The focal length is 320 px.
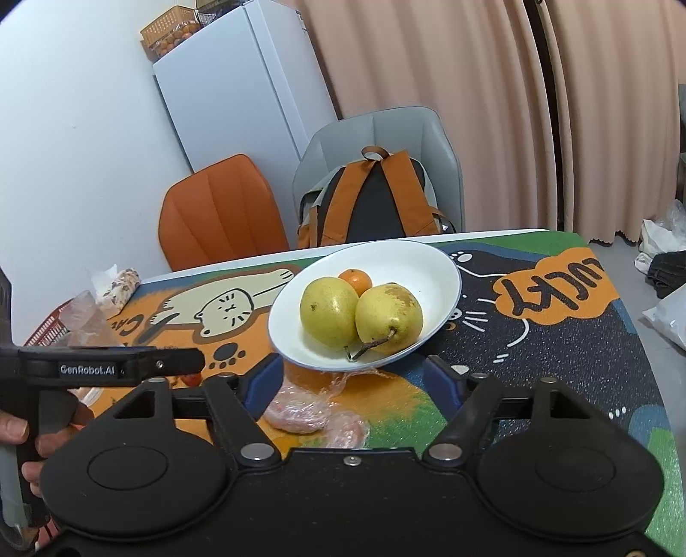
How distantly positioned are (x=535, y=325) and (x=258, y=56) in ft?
3.647

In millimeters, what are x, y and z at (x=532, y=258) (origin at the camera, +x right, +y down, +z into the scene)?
(224, -30, 353)

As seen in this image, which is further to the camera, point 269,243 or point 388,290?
point 269,243

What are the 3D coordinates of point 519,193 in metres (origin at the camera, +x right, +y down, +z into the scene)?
(0.820, -0.437, 1.374)

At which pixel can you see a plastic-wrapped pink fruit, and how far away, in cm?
(300, 414), 24.8 cm

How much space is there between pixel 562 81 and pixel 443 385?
1.514 m

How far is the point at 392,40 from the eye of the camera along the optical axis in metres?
1.097

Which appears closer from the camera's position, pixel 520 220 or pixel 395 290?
pixel 395 290

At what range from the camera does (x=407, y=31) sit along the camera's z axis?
3.445 feet

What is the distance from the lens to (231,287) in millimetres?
521

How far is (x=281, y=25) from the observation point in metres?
0.879

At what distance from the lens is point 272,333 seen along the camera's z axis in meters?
0.317

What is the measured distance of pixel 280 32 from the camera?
0.873m

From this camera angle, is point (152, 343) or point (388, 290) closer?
point (388, 290)

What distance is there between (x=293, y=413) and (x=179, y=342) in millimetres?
275

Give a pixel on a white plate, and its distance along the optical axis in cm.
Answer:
(433, 266), 35.0 cm

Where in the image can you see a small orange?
[356, 280]

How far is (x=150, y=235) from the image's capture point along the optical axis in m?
1.001

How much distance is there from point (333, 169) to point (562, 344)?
754mm

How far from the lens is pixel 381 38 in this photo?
1.100m
